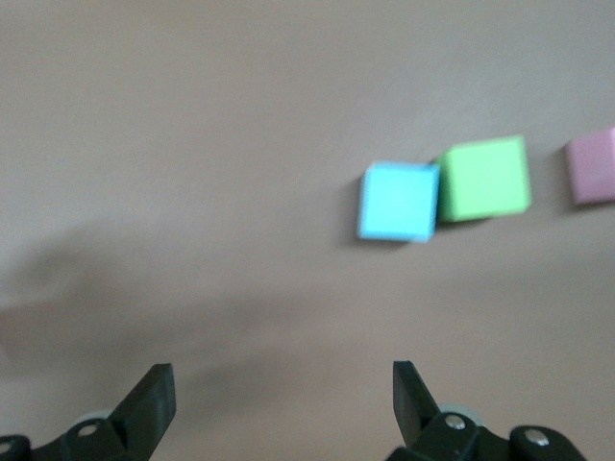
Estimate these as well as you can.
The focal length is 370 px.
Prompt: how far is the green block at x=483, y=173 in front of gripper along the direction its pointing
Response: about 0.156 m

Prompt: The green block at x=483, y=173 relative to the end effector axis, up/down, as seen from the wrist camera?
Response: up by 0.091 m

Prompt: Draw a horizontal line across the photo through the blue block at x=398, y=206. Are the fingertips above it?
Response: no

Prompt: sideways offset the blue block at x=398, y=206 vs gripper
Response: right by 0.087 m

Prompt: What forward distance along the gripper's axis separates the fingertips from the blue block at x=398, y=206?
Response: about 0.159 m

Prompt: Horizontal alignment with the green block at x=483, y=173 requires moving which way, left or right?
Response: right

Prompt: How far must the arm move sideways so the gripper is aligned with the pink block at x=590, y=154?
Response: right by 0.268 m

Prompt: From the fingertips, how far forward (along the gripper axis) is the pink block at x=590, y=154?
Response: about 0.182 m

